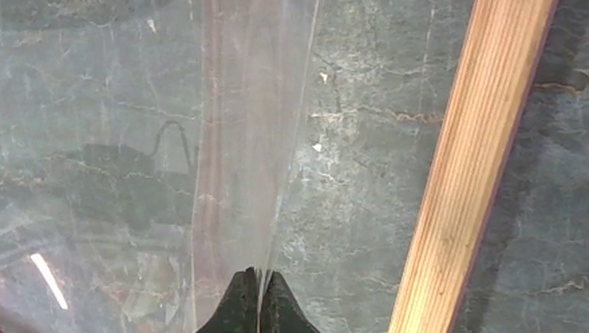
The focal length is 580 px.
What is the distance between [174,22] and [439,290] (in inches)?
5.26

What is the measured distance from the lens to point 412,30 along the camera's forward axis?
7.02 inches

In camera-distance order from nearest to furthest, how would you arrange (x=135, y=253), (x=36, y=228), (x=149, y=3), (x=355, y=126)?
(x=355, y=126), (x=149, y=3), (x=135, y=253), (x=36, y=228)

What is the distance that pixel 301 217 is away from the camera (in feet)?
0.699

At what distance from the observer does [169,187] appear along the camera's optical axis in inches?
9.43

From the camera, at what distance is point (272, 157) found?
21.2cm

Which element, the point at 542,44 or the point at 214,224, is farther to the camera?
the point at 214,224

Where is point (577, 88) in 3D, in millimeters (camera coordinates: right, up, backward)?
(76, 21, -162)

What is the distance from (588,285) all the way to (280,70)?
0.118 meters

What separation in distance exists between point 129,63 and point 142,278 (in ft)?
0.321

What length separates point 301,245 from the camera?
0.708 feet

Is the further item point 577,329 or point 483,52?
point 577,329

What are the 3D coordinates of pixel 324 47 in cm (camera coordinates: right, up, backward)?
(0.9, 3.8, -19.3)

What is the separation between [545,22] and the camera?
5.76 inches

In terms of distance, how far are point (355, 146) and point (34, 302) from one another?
0.707 feet

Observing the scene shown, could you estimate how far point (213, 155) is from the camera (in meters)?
0.224

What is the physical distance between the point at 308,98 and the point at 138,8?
0.255 ft

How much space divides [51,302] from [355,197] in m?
0.192

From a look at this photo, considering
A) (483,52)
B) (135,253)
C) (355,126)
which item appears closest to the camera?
(483,52)

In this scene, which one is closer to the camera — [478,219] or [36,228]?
[478,219]

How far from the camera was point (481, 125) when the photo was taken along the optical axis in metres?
0.153

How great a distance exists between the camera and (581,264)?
172 mm

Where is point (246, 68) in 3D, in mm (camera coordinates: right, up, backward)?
(-17, 34, -208)
